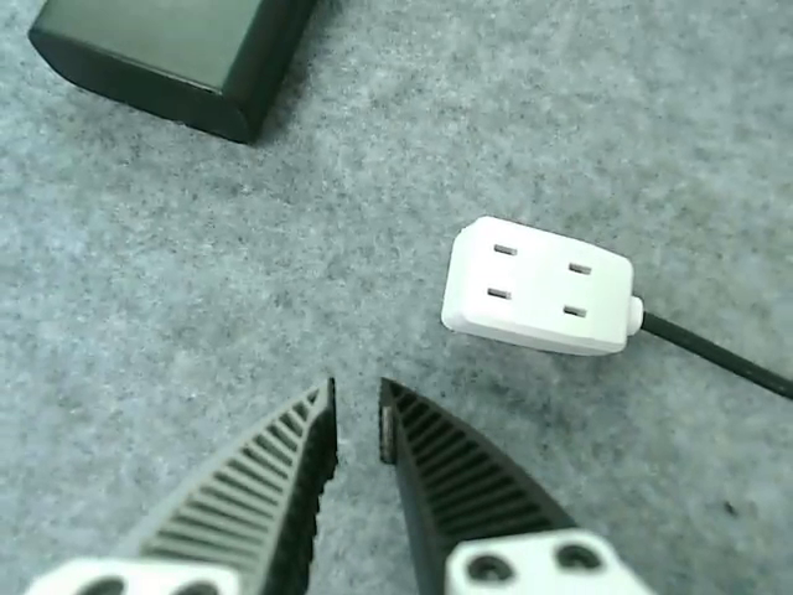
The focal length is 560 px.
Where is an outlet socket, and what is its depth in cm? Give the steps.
Location: (538, 288)
Opposite edges: (448, 268), (641, 312)
Span in pixels = √((641 − 448)² + (312 − 268)²) = 198 px
True span ≈ 5.7 cm
Depth = focal length × true span / span in pixels = 560 × 5.7 / 198 = 16.1 cm
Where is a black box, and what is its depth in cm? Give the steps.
Location: (175, 51)
Opposite edges: (56, 71), (285, 71)
Span in pixels = 285 − 56 = 229 px
True span ≈ 6.8 cm
Depth = focal length × true span / span in pixels = 560 × 6.8 / 229 = 16.6 cm
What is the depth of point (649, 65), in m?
0.19
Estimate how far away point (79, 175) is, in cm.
16.9
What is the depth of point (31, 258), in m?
0.16
